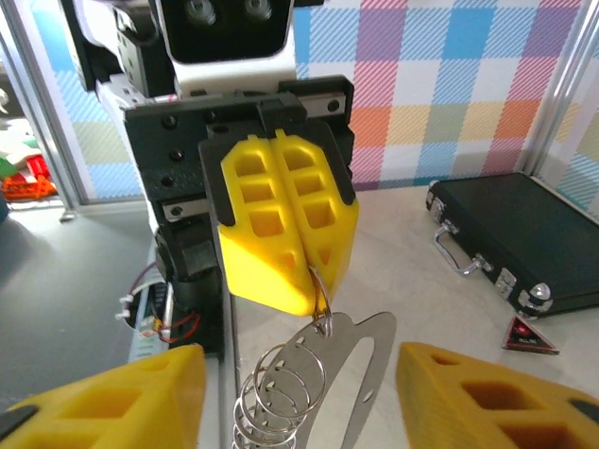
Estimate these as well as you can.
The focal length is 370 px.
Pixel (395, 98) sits 75.2 centimeters from the camera.
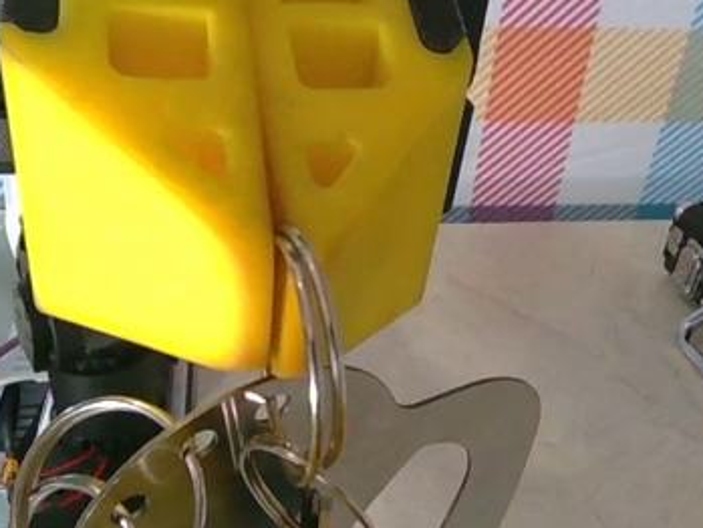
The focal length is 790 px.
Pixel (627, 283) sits 66.7 centimeters from the camera.
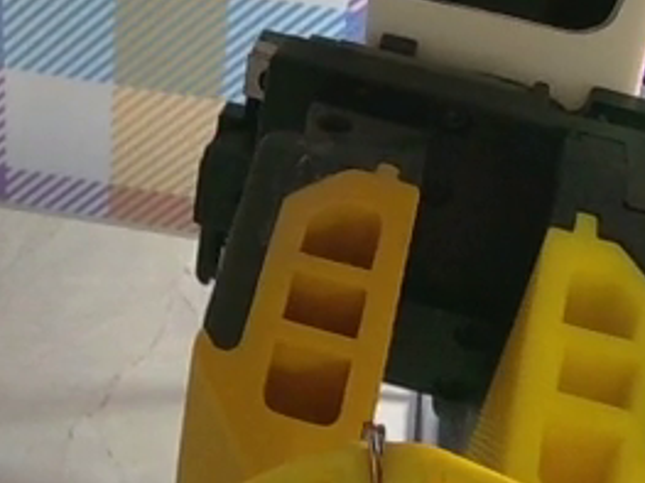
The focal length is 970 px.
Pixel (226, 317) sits 13.2 centimeters from the camera.
